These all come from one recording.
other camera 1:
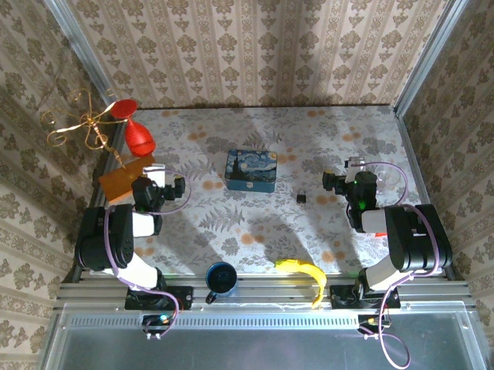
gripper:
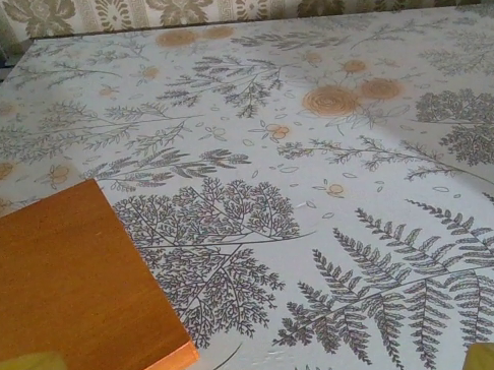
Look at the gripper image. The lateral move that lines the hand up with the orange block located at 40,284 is 10.0 centimetres to the left.
